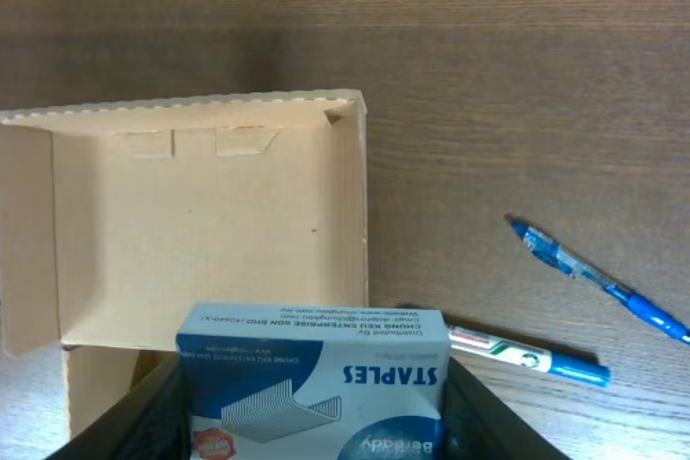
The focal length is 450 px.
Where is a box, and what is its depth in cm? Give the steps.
Location: (182, 200)
Endpoints: (0, 272), (365, 253)
Span in pixels = sqrt((365 - 0)**2 + (272 - 253)**2) = 365 px
Physical span ~ 20.0 cm
Depth = focal length * physical span / span in pixels = 450 * 20.0 / 365 = 24.7 cm
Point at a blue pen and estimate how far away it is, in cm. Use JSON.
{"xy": [543, 245], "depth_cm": 31.2}
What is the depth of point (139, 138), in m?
0.260
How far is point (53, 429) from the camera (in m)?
0.403
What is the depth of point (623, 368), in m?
0.308
